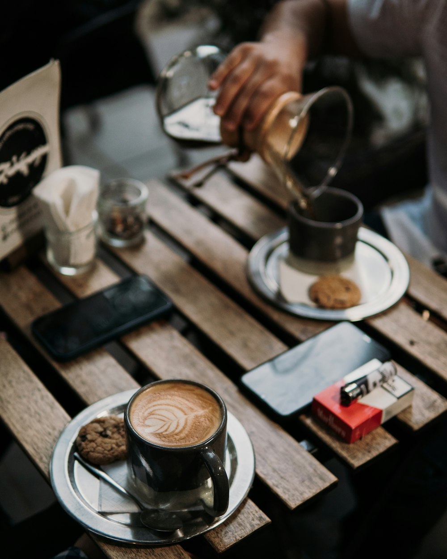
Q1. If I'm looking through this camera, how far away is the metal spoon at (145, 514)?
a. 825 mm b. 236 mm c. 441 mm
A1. a

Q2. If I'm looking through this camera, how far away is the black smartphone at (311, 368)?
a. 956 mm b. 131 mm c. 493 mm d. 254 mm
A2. a

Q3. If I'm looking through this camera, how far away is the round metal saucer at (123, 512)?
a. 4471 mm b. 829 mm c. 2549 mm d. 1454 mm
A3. b

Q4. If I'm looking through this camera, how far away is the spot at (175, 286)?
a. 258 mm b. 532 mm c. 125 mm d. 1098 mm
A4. d

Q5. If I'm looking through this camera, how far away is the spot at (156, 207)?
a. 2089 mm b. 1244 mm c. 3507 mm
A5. b

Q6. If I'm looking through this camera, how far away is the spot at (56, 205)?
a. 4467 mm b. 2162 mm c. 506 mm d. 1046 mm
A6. d

